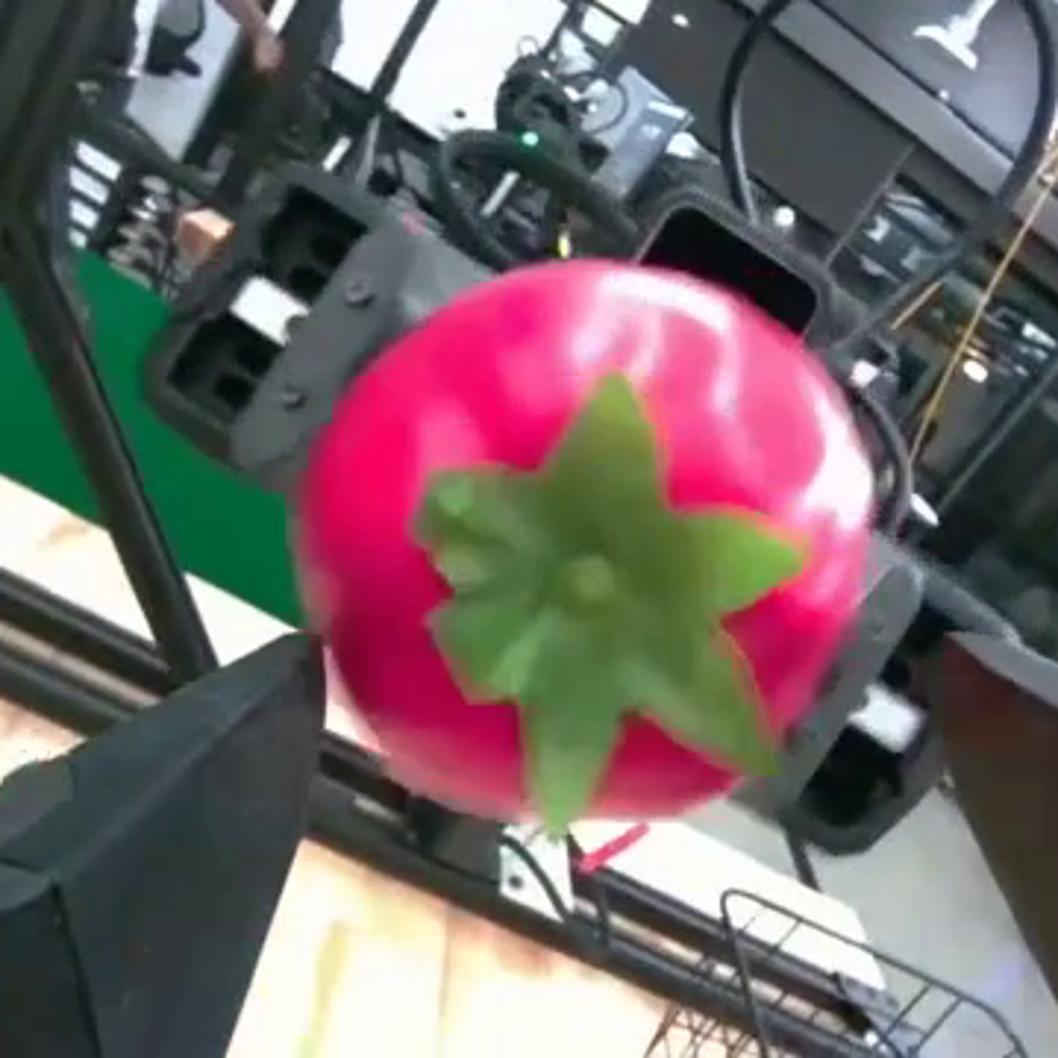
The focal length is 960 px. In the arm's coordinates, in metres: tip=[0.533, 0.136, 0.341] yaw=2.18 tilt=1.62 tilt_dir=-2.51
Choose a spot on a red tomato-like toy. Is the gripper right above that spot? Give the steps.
Red tomato-like toy: pixel (583, 512)
Where the gripper would land: (656, 686)
Error right in the picture ≈ -0.020 m
Error up in the picture ≈ -0.007 m (measured parallel to the ground, though from here the point appears above the landing spot)
Picture right, in the arm's axes = (cos(yaw), sin(yaw)) = (cos(2.18), sin(2.18)) = (-0.572, 0.820)
Picture up, in the arm's axes = (-sin(yaw), cos(yaw)) = (-0.820, -0.572)
Move = error right * picture right + error up * picture up = -0.020 * (-0.572, 0.820) + (-0.007) * (-0.820, -0.572) = (0.017, -0.012) m
New position = tip + move = (0.533, 0.136) + (0.017, -0.012) = (0.550, 0.124) m
Length of the move = sqrt(0.017^2 + (-0.012)^2) = 0.021 m
Lined up (within 0.02 m)? 0.021 >= 0.02, so no
